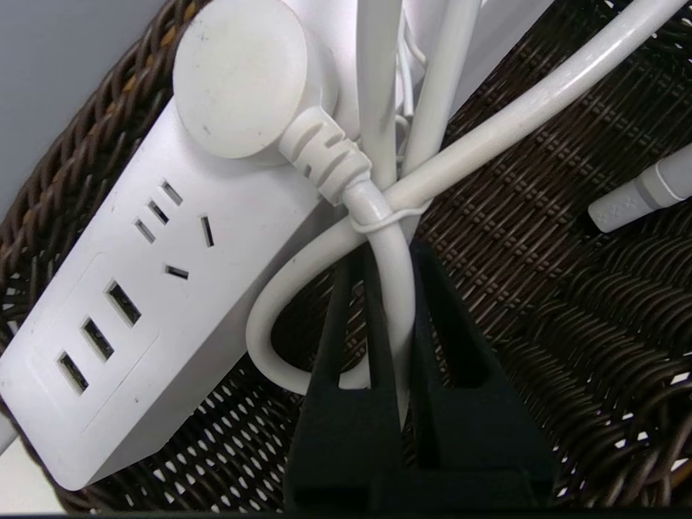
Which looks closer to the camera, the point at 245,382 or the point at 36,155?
the point at 36,155

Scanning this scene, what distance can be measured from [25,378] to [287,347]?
115mm

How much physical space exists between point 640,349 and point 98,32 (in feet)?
0.635

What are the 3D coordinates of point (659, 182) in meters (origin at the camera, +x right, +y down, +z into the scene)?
(0.106, -0.026, 0.155)

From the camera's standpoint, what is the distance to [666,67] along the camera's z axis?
7.37 inches

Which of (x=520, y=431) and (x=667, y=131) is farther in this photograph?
(x=667, y=131)

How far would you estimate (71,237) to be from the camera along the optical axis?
0.580 feet

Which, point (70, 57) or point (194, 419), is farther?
point (194, 419)

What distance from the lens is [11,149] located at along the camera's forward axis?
15.3 cm

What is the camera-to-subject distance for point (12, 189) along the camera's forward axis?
0.541 ft

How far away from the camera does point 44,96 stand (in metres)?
0.147

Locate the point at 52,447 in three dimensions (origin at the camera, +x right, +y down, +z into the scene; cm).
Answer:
(-8.9, 5.7, 14.1)

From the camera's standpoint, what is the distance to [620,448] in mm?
119

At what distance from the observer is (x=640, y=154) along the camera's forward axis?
190 mm

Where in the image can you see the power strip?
(130, 309)

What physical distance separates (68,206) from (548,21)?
0.213 m

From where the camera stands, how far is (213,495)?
0.589 ft

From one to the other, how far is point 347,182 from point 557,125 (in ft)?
0.486
